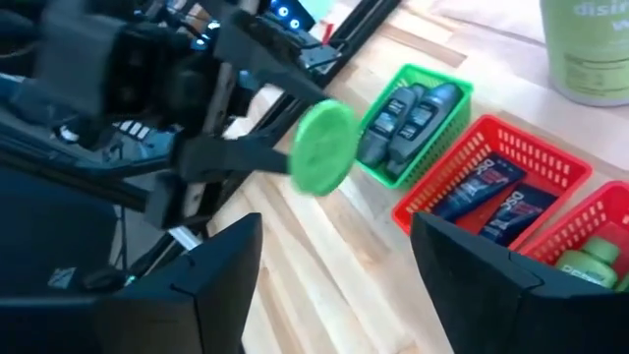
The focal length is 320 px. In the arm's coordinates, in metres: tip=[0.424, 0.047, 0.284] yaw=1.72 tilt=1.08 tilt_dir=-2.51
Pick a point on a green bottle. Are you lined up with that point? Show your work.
Green bottle: pixel (586, 264)
Going straight down, the gripper lands at: (525, 315)
Gap right in the image ≈ 0.059 m
Gap up in the image ≈ 0.033 m
Image right, in the arm's axes = (cos(yaw), sin(yaw)) = (cos(1.72), sin(1.72)) = (-0.149, 0.989)
Image up, in the arm's axes = (-sin(yaw), cos(yaw)) = (-0.989, -0.149)
Move = gap right × image right + gap up × image up = 0.059 × (-0.149, 0.989) + 0.033 × (-0.989, -0.149) = (-0.041, 0.053) m
Target = tip + move = (0.424, 0.047) + (-0.041, 0.053) = (0.383, 0.100) m
Distance to move = √((-0.041)² + 0.053²) = 0.067 m
Lined up (within 0.02 m)? 0.067 ≥ 0.02, so no
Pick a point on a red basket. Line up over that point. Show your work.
Red basket: pixel (557, 172)
Going straight down, the gripper lands at: (525, 315)
Gap right in the image ≈ 0.066 m
Gap up in the image ≈ 0.118 m
Image right, in the arm's axes = (cos(yaw), sin(yaw)) = (cos(1.72), sin(1.72)) = (-0.149, 0.989)
Image up, in the arm's axes = (-sin(yaw), cos(yaw)) = (-0.989, -0.149)
Move = gap right × image right + gap up × image up = 0.066 × (-0.149, 0.989) + 0.118 × (-0.989, -0.149) = (-0.127, 0.048) m
Target = tip + move = (0.424, 0.047) + (-0.127, 0.048) = (0.297, 0.095) m
Distance to move = √((-0.127)² + 0.048²) = 0.136 m
Lined up before the move (within 0.02 m)? 0.136 ≥ 0.02, so no
